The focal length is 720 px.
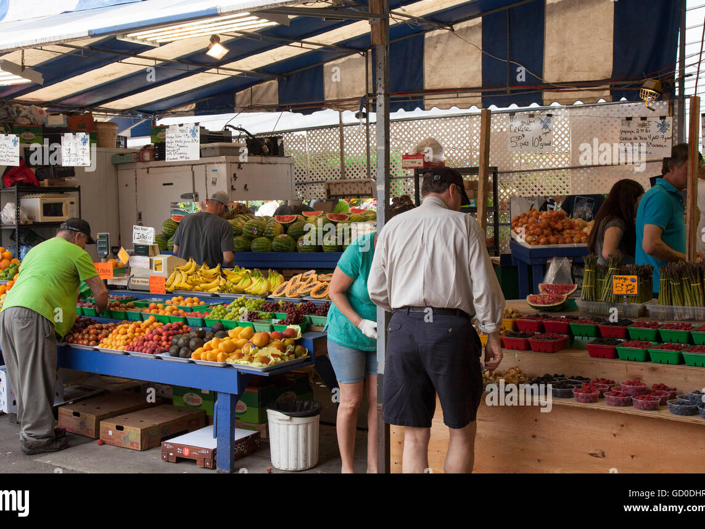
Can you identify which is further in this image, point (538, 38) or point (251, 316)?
point (538, 38)

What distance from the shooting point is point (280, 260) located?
8.46 meters

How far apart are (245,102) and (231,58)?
1.75 meters

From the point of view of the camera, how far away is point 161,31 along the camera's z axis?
4.28 metres

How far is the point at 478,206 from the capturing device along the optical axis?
4.82 meters

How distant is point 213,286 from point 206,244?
3.04 ft

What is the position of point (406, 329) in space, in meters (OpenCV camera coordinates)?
(0.26, 0.31, 3.42)

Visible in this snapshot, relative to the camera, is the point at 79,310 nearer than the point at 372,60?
Yes

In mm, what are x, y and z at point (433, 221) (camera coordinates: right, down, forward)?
(387, -202, 3425)

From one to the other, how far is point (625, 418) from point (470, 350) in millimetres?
954

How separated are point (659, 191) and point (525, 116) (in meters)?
2.50

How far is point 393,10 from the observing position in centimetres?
876

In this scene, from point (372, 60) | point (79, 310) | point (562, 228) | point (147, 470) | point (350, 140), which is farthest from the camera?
point (350, 140)

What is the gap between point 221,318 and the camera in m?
5.62

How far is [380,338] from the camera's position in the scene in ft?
12.7

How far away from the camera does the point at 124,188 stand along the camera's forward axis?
11609 millimetres

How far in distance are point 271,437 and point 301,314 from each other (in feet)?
3.14

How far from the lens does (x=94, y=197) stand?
37.2 ft

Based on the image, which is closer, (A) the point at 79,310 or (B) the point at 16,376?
(B) the point at 16,376

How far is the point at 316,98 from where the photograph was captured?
11061mm

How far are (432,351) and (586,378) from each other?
1.25 metres

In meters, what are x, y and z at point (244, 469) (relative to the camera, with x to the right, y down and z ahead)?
(-0.74, 1.40, 4.91)

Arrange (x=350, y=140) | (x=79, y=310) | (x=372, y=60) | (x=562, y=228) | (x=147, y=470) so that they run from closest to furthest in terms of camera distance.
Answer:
1. (x=147, y=470)
2. (x=79, y=310)
3. (x=562, y=228)
4. (x=372, y=60)
5. (x=350, y=140)
